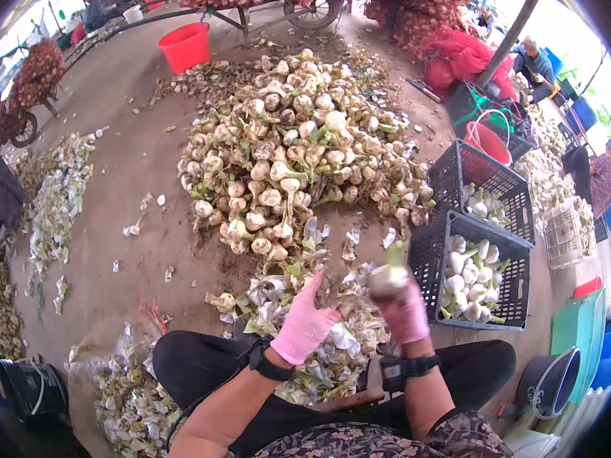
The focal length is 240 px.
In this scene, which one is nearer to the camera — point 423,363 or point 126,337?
point 423,363

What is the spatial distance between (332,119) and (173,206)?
610 millimetres

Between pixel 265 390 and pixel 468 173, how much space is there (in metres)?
0.941

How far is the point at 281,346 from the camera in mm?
261

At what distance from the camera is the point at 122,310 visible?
0.600 m

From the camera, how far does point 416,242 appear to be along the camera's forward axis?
0.715 meters

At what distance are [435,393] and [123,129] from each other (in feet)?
4.965

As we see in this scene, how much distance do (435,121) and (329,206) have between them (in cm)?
78.7

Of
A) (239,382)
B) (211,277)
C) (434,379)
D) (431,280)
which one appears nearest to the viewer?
(239,382)

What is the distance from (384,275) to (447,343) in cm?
58.2

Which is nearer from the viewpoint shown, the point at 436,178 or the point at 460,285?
the point at 460,285

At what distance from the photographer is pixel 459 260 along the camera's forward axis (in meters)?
0.573

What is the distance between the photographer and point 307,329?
263 mm

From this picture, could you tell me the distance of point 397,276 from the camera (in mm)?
357

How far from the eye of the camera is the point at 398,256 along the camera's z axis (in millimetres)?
727

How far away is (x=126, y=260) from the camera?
26.41 inches

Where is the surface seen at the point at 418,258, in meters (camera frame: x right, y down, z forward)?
(0.358, 0.094, 0.682)

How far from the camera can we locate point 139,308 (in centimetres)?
60.4

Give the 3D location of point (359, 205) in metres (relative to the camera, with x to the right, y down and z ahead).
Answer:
(0.183, -0.077, 0.779)

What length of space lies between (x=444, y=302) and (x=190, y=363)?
66.2 cm

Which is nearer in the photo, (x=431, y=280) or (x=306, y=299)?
(x=306, y=299)

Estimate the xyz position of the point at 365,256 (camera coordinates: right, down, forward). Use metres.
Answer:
(0.193, 0.089, 0.733)

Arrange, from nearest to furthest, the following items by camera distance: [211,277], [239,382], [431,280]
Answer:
1. [239,382]
2. [431,280]
3. [211,277]
